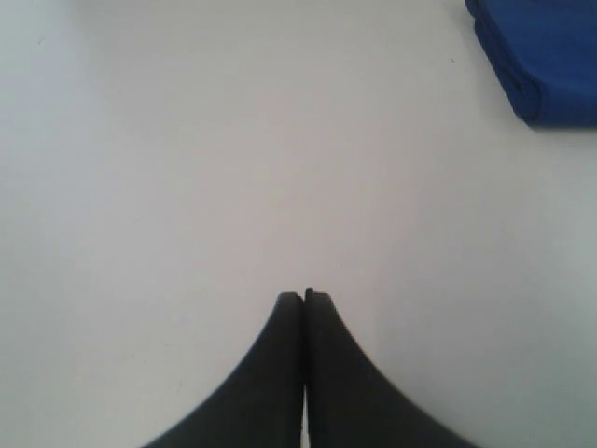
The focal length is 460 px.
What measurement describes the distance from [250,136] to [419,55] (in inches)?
6.48

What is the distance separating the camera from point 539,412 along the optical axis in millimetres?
197

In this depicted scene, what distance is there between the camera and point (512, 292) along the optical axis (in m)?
0.235

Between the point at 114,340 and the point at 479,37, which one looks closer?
the point at 114,340

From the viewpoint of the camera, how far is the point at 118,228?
26.8cm

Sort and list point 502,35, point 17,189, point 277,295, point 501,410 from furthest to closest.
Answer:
point 502,35, point 17,189, point 277,295, point 501,410

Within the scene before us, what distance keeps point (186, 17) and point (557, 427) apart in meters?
0.417

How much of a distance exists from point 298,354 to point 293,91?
0.944 ft

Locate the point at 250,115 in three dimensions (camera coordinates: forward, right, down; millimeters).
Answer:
(335, -34, -64)

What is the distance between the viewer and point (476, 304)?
231 mm

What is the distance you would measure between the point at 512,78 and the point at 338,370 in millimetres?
324

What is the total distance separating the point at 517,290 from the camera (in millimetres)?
235

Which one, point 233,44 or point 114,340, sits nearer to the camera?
point 114,340

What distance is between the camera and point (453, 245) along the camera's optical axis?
0.254m

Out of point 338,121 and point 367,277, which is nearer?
point 367,277

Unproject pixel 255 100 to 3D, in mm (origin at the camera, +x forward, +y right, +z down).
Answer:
(346, -31, -78)

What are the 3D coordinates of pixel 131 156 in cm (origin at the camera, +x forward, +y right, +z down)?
(30.9, -11.0, -3.1)

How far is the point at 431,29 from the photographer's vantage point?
16.01 inches

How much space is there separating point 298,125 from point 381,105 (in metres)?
0.065

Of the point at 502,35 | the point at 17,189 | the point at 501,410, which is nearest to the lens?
the point at 501,410

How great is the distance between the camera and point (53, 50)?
0.399m

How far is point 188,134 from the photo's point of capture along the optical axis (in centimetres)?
32.2

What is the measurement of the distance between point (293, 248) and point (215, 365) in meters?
0.074
